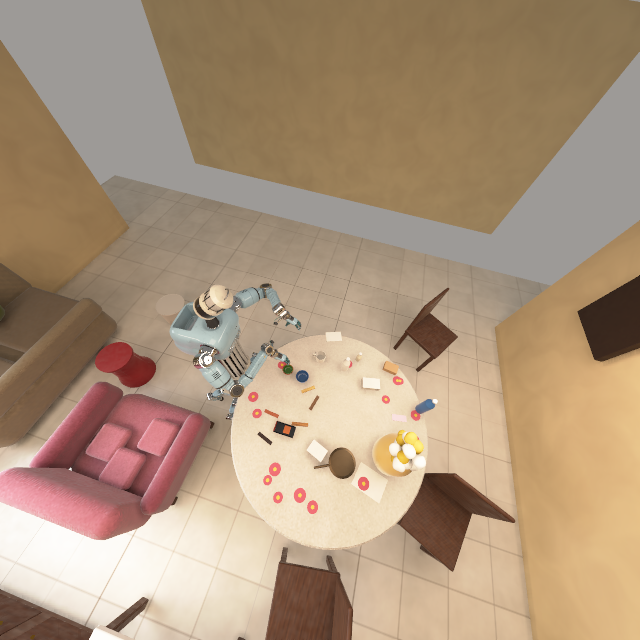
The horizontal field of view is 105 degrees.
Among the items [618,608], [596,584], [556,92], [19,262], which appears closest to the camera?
[618,608]

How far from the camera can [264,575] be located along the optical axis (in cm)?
200.4

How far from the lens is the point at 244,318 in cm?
327.8

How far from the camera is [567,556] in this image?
1858mm

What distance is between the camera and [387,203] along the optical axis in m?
4.749

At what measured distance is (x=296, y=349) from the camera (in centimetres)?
225.1

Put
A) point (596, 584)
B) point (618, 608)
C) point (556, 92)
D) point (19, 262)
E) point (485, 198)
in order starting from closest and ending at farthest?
point (618, 608) < point (596, 584) < point (19, 262) < point (556, 92) < point (485, 198)

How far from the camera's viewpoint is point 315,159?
175.75 inches

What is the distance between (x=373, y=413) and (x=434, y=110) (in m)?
4.209

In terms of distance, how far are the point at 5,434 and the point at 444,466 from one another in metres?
4.136

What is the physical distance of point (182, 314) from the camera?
1570mm

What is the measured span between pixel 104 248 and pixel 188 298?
169.8 centimetres

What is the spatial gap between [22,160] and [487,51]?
543.1 centimetres

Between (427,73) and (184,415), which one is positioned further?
(427,73)

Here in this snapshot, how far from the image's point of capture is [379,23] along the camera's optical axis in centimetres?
298.5

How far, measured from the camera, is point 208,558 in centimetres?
203.2

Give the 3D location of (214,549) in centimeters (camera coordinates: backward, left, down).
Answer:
(-206.3, 89.2, 194.0)

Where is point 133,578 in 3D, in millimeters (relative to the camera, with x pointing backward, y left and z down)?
(-1939, 1481, 2053)

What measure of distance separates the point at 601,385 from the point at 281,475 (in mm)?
2606

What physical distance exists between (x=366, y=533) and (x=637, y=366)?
7.422 feet

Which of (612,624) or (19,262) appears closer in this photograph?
(612,624)

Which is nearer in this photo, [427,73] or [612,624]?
[612,624]

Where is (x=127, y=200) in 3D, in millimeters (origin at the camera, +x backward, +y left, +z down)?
(-4385, 3458, -2147)
